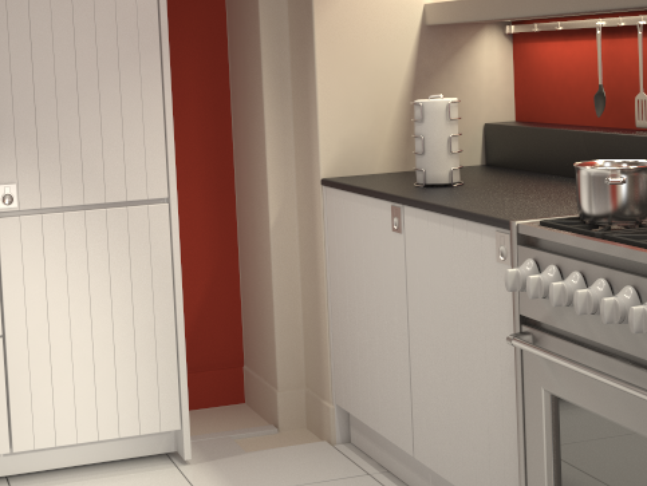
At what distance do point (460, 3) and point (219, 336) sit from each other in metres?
1.80

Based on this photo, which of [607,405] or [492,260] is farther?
[492,260]

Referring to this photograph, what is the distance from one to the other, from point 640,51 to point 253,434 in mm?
2074

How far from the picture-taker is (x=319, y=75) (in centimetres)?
443

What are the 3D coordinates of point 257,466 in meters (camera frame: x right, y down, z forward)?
(-0.24, 0.81, 4.39)

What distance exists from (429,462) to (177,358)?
1.02 meters

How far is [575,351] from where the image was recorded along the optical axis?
3029mm

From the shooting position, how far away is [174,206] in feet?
14.0

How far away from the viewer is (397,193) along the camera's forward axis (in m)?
3.93

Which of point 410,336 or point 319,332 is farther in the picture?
point 319,332

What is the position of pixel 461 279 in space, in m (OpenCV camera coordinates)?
(0.40, 0.10, 3.56)

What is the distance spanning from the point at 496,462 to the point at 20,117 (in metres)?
1.91

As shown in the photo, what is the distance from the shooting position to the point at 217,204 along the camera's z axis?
508 cm

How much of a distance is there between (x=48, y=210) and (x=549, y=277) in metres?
1.88

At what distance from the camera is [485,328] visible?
346cm

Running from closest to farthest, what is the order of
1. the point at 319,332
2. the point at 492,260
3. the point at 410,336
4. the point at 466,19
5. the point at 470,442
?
the point at 492,260, the point at 470,442, the point at 410,336, the point at 466,19, the point at 319,332

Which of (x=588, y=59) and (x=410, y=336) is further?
(x=588, y=59)

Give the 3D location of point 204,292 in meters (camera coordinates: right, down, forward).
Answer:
(-0.51, 0.21, 5.12)

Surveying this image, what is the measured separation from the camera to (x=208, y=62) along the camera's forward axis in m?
4.98

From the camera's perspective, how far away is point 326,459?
445cm

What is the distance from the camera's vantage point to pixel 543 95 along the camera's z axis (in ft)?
15.0

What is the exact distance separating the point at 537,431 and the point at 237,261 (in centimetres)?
217

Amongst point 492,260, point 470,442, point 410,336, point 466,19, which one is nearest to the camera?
point 492,260
